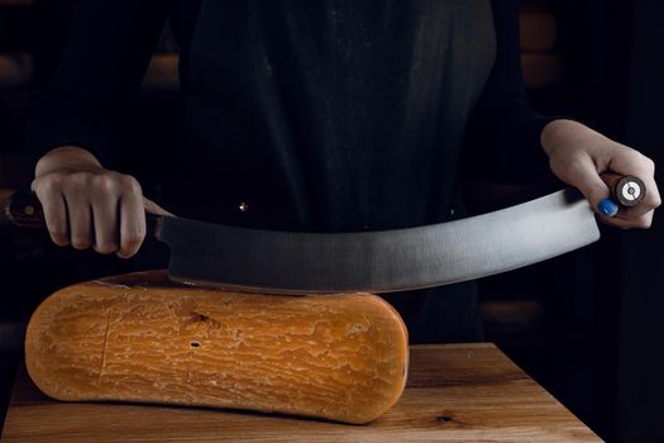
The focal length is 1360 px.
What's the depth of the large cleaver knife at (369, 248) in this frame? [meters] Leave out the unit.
1.083
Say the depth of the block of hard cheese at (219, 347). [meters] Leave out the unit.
1.184
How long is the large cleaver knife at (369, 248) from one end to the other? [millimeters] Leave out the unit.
505
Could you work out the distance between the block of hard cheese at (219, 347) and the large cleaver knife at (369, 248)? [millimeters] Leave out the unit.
185
